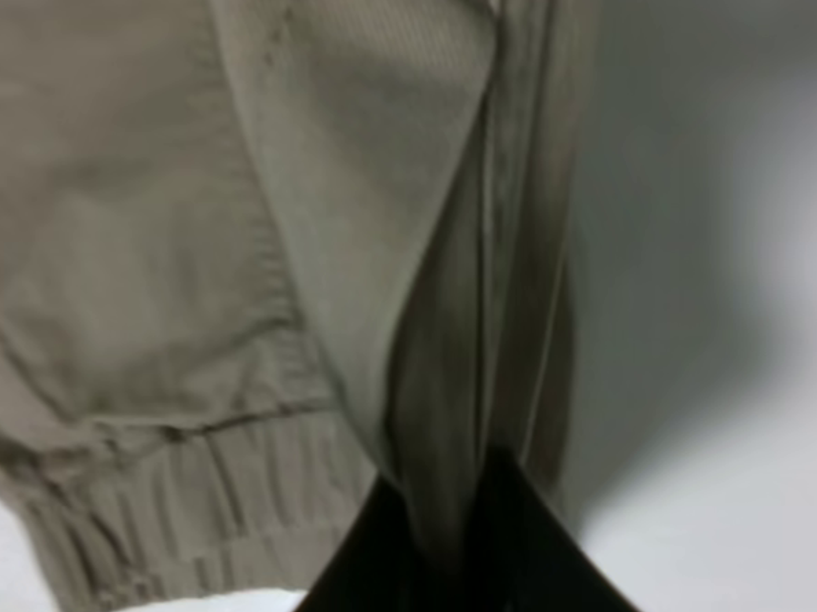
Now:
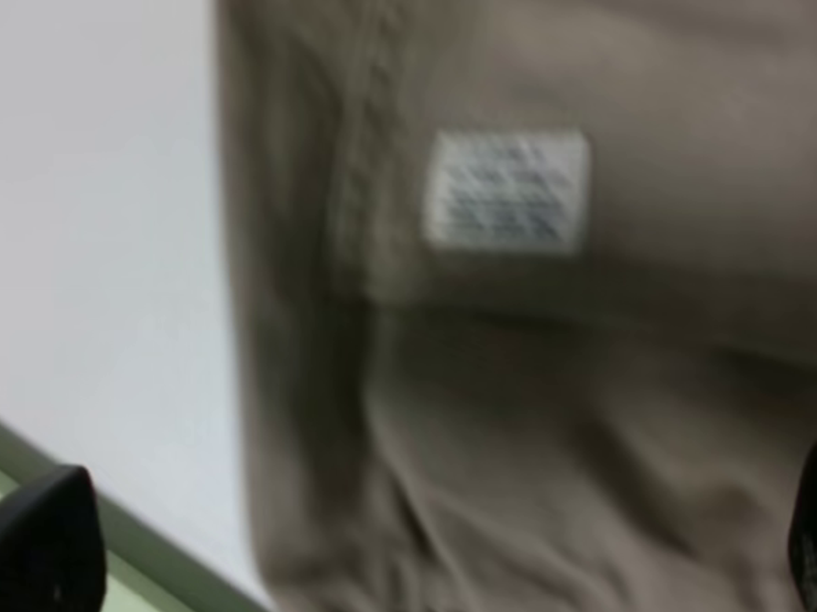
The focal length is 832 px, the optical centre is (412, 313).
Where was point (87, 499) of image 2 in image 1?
on the gripper
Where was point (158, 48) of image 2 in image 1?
out of view
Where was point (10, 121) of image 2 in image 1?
out of view
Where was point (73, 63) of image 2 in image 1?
out of view
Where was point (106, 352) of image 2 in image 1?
out of view
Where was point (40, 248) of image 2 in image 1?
out of view
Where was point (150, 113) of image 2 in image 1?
out of view
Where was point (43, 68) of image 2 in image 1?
out of view
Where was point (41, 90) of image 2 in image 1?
out of view
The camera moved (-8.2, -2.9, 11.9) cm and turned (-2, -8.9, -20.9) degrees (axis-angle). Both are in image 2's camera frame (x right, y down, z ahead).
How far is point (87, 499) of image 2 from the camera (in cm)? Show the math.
In image 1: it moves with the camera, so can't triangulate
Depth ≈ 11.5 cm
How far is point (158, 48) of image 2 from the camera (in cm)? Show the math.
In image 1: out of view, so can't triangulate
Depth ≈ 22.5 cm
